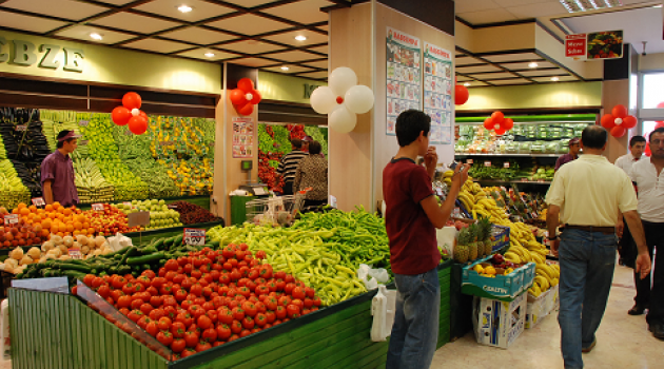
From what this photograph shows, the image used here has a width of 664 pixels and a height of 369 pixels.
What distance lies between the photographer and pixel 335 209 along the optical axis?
4.92 m

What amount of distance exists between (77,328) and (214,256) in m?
0.91

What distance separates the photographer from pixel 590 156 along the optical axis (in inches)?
138

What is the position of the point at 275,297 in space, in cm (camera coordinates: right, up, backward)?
(-33, -67, -280)

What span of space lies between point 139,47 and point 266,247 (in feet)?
17.6

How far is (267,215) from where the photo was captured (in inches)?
195

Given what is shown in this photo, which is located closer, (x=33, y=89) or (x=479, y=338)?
(x=479, y=338)

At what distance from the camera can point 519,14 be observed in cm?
723

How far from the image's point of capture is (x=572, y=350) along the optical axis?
11.4ft

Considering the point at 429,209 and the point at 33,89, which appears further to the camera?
the point at 33,89

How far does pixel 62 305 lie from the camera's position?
2.89 m

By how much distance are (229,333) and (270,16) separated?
14.5ft

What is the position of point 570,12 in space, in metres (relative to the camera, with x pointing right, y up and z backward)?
(3.58, 2.59, -7.08)

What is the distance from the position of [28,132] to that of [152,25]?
2.69m

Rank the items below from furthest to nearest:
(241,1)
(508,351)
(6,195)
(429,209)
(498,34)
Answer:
(498,34) → (6,195) → (241,1) → (508,351) → (429,209)

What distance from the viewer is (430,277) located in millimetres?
2822

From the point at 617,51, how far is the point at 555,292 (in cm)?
462

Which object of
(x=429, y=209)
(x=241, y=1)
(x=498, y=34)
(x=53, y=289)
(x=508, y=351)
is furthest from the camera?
(x=498, y=34)

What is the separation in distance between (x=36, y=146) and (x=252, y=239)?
201 inches

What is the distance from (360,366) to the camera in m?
3.28

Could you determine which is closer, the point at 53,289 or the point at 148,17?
the point at 53,289

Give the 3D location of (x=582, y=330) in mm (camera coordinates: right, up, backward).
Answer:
(2123, -1238, -4000)

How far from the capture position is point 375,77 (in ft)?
16.5
